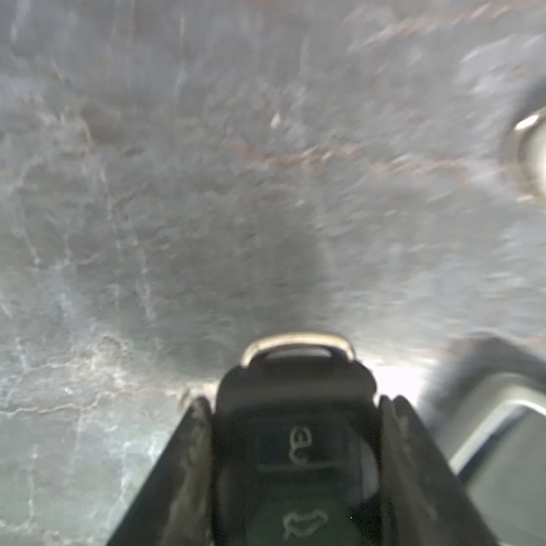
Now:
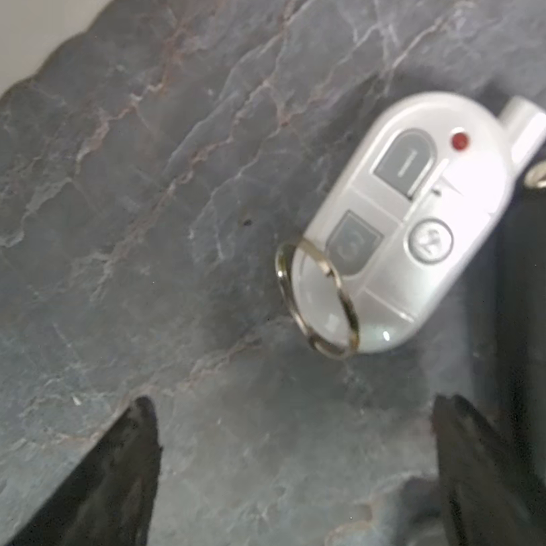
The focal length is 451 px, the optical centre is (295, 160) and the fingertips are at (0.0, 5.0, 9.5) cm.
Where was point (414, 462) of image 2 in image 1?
[509, 326]
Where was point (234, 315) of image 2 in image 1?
[458, 138]
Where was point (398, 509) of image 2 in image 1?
[476, 356]
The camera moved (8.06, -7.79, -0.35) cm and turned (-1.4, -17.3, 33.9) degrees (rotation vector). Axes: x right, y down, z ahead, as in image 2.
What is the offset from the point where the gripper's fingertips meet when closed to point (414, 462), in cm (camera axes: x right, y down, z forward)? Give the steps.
Match in image 1: (509, 326)
Lens distortion: small
Without the rotation = (509, 326) rotated by (1.4, 17.3, -33.9) degrees = (777, 125)
Disparity in x = 777 − 414 = 363 px
Pixels from centre = 777 − 295 = 482 px
Depth = (focal length × move right − pixels from centre × move ahead) ÷ disparity = (451 × 8.06 − 482 × (-0.35)) ÷ 363 = (3635.06 − (-168.7)) ÷ 363 = 3803.76 ÷ 363 = 10.5 cm
Right of the camera ≈ 2.8 cm
Down from the camera ≈ 6.6 cm
Offset = (right, down, depth) − fingertips = (2.8, 6.6, 10.5) − (0.0, 5.0, 9.5) = (2.8, 1.6, 1.0) cm
Would the fingertips close on that exact spot? no
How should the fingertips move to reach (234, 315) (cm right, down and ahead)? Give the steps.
Match in image 1: (458, 138)
Lens distortion: small
Without the rotation = (458, 138) rotated by (1.4, 17.3, -33.9) degrees = (575, -23)
Disparity in x = 575 − 234 = 341 px
Pixels from centre = 575 − 295 = 280 px
Depth = (focal length × move right − pixels from centre × move ahead) ÷ disparity = (451 × 8.06 − 280 × (-0.35)) ÷ 341 = (3635.06 − (-98)) ÷ 341 = 3733.06 ÷ 341 = 10.9 cm
Right of the camera ≈ -1.5 cm
Down from the camera ≈ 3.5 cm
Offset = (right, down, depth) − fingertips = (-1.5, 3.5, 10.9) − (0.0, 5.0, 9.5) = (-1.5, -1.5, 1.4) cm
Would the fingertips close on that exact spot? no
